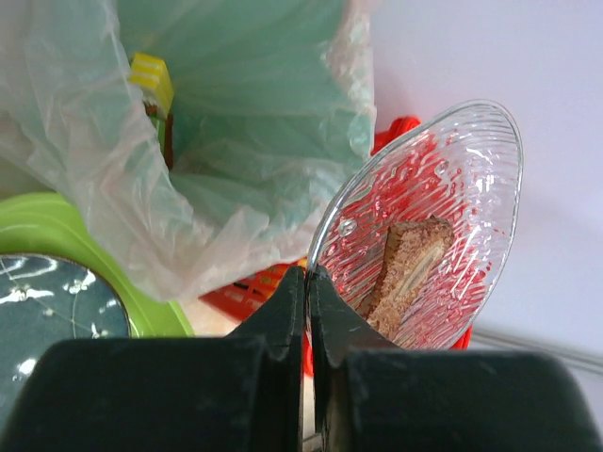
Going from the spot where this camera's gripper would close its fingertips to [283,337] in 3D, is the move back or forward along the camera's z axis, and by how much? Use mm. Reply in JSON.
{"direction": "back", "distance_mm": 72}

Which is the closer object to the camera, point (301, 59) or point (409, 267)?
point (409, 267)

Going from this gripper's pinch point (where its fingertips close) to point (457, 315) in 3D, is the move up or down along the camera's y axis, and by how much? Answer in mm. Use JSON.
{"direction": "down", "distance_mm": 32}

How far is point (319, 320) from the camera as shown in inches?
3.48

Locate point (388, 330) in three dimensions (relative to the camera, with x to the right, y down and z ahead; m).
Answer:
(0.042, 0.053, 0.186)

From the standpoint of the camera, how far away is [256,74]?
344 mm

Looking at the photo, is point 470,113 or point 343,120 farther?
point 343,120

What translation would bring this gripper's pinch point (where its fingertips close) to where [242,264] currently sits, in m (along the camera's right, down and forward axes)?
(-0.040, 0.004, 0.075)

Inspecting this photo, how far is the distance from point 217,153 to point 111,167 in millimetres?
247

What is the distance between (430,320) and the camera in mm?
202

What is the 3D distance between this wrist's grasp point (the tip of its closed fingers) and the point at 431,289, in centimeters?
8.3

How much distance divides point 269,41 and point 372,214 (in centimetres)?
22.9

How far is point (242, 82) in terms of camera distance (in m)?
0.35

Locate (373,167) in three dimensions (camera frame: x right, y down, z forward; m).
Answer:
(0.029, -0.025, 0.158)

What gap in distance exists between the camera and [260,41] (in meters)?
0.32

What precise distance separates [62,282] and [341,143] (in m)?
0.31

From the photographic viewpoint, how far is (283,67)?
0.33 meters

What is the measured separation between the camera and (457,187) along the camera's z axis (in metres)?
0.18

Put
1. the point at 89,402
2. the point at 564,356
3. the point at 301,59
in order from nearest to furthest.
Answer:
1. the point at 89,402
2. the point at 301,59
3. the point at 564,356

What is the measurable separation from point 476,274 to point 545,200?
0.39 m

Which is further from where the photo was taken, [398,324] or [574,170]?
[574,170]

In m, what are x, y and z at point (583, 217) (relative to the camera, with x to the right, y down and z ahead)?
(0.390, -0.012, 0.511)

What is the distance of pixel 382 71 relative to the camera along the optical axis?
1.511 feet

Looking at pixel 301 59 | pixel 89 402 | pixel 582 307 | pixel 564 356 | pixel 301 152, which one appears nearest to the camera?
pixel 89 402

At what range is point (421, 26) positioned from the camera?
0.39 metres

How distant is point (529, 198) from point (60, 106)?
1.852 ft

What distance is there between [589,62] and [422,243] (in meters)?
0.32
